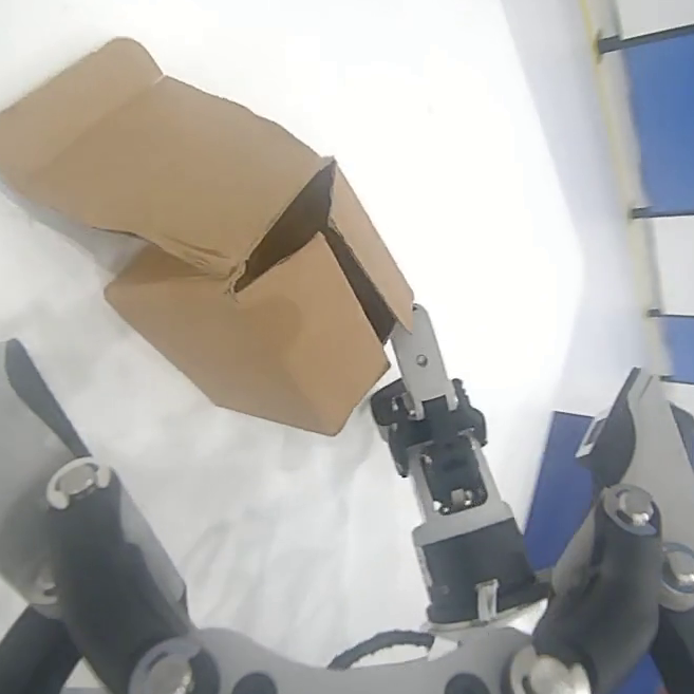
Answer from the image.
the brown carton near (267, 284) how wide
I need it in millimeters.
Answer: 98
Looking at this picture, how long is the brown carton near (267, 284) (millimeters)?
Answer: 165
